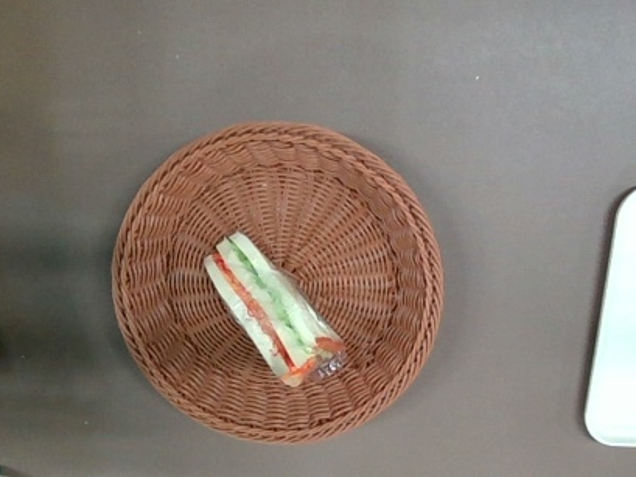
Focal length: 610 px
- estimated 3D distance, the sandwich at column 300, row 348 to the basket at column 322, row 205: 0.146m
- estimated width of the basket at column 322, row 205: 0.289m
